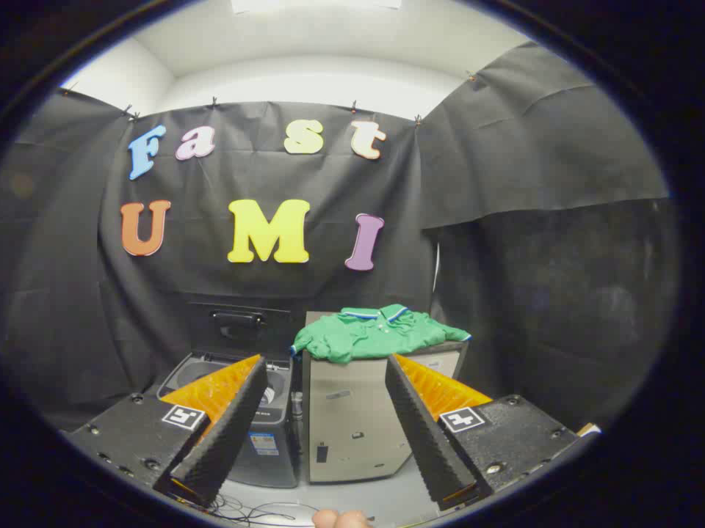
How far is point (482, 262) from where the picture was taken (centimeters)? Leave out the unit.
82.9
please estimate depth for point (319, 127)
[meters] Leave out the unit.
1.012
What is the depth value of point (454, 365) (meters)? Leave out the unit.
0.508
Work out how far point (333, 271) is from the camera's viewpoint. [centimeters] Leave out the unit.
108.7
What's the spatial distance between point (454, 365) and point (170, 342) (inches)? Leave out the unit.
48.4
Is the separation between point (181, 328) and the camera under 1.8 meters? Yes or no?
yes
